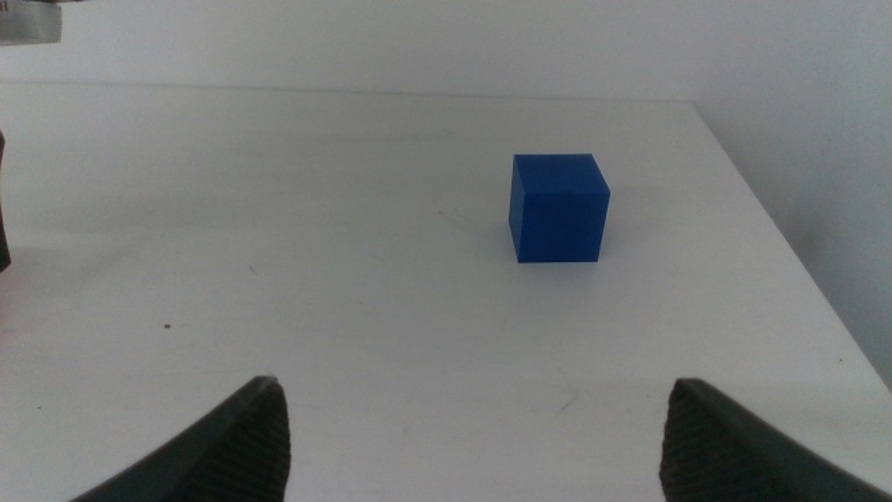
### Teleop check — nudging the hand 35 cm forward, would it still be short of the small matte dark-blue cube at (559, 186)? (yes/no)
No.

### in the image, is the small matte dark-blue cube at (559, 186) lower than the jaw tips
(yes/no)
No.

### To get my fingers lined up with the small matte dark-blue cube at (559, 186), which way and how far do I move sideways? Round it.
Right by 6 cm.

